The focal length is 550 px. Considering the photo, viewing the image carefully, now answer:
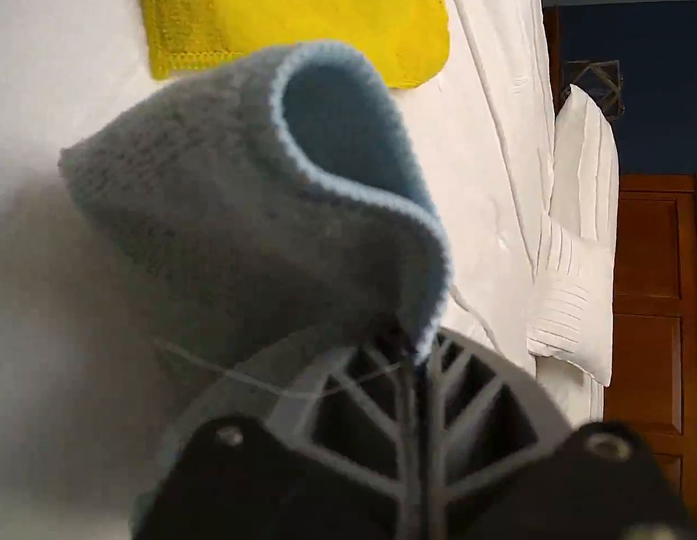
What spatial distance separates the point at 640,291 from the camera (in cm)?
189.0

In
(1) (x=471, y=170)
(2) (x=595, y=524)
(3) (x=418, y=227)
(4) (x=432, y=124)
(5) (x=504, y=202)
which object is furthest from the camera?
(5) (x=504, y=202)

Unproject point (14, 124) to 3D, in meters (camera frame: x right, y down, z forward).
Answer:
(-0.090, -0.037, 0.141)

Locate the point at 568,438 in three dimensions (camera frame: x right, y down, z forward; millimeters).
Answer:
(31, 25, 77)

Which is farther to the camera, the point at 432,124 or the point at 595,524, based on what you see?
the point at 432,124

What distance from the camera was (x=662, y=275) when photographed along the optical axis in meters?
1.88

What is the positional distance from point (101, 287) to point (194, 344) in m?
0.03

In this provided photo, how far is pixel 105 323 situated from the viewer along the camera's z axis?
16.6cm

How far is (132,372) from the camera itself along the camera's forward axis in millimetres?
175

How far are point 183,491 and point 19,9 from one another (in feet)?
0.46

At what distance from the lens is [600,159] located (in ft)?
4.87

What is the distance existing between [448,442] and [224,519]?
0.04m

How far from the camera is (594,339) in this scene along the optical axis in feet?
4.03

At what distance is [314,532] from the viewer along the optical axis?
0.07 m

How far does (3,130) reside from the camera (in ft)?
0.46

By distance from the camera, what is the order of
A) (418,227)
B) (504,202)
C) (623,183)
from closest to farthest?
(418,227) < (504,202) < (623,183)

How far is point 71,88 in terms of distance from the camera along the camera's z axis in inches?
5.97

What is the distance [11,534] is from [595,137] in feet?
5.39

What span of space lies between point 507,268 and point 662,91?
76.64 inches

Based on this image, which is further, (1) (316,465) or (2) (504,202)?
(2) (504,202)

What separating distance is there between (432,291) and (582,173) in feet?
4.99

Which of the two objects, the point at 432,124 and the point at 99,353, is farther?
the point at 432,124

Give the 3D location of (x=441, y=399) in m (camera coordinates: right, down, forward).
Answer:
(0.016, 0.023, 0.097)
